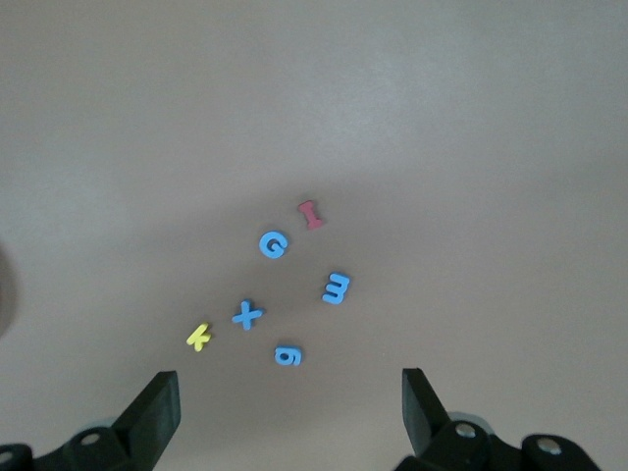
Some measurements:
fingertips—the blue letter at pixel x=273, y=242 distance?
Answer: Roughly 300 millimetres
